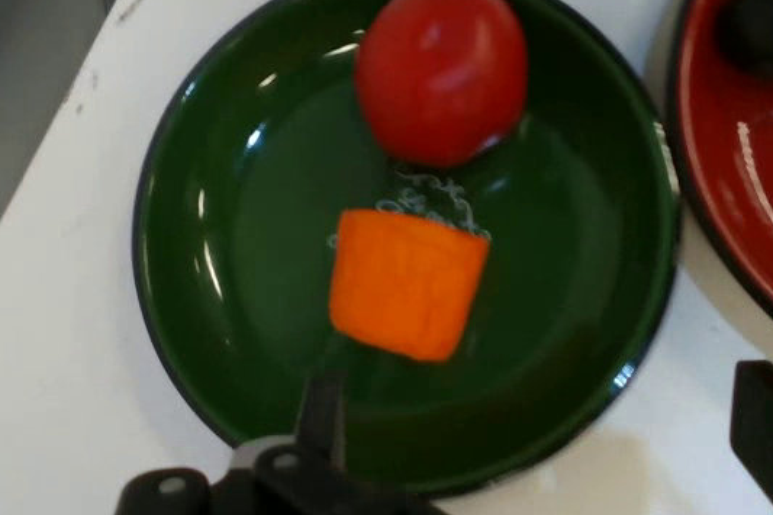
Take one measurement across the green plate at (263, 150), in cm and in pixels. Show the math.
Actual span ≈ 22.6 cm
Edges: (149, 152), (670, 286)
Span in pixels = √((670 - 149)² + (286 - 152)²) = 538 px
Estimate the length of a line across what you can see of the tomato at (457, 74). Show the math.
Actual span ≈ 6.7 cm
Edges: (357, 67), (525, 79)
Span in pixels = √((525 - 357)² + (79 - 67)²) = 168 px
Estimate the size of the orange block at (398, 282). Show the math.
Actual span ≈ 5.4 cm
Edges: (335, 262), (471, 305)
Span in pixels = √((471 - 335)² + (305 - 262)²) = 143 px
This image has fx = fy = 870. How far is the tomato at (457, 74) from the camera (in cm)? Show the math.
Depth = focal length × actual span / span in pixels = 870 × 6.7 / 168 = 34.7 cm
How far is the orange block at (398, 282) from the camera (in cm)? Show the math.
Depth = focal length × actual span / span in pixels = 870 × 5.4 / 143 = 32.9 cm
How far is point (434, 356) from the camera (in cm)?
33.0
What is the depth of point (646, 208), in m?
0.343
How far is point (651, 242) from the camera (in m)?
0.338
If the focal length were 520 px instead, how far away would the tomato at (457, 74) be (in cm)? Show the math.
Depth = focal length × actual span / span in pixels = 520 × 6.7 / 168 = 20.7 cm
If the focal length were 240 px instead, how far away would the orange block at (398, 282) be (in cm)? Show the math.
Depth = focal length × actual span / span in pixels = 240 × 5.4 / 143 = 9.1 cm
